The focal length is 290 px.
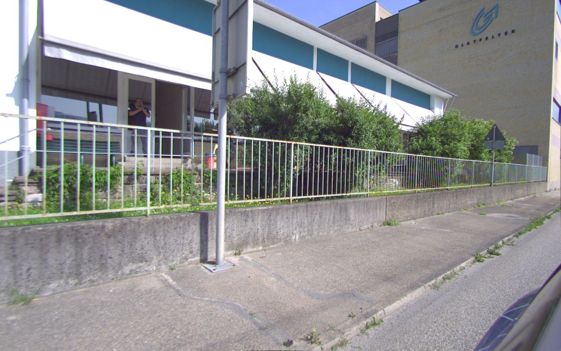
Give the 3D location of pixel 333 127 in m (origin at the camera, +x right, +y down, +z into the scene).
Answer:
(1.52, -1.13, 7.73)

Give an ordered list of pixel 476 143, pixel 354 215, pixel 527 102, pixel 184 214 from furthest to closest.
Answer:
pixel 527 102 > pixel 476 143 > pixel 354 215 > pixel 184 214

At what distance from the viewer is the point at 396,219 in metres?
7.37

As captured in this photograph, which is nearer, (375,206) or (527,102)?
(375,206)

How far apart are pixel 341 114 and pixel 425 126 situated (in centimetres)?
887

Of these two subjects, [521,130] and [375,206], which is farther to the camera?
[521,130]

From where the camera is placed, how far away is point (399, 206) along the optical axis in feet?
24.8

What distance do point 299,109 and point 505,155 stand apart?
808 inches

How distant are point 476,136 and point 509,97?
13.8 metres

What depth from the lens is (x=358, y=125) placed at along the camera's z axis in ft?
25.1

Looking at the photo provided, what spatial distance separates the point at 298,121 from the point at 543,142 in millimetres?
26525

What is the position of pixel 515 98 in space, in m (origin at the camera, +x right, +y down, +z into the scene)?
(20.10, -5.99, 24.41)

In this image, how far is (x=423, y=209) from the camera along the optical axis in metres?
8.43

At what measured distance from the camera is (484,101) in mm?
26072

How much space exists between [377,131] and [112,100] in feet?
56.8

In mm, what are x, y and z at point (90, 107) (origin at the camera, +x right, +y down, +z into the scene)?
(-11612, -3897, 18068)

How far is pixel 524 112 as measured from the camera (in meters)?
24.0

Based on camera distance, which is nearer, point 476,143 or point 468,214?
point 468,214

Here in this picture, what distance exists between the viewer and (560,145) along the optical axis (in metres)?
25.5

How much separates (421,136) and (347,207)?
1021 cm

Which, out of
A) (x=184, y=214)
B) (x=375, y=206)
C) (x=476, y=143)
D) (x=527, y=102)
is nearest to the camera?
(x=184, y=214)

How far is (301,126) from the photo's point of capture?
278 inches

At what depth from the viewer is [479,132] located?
15058mm
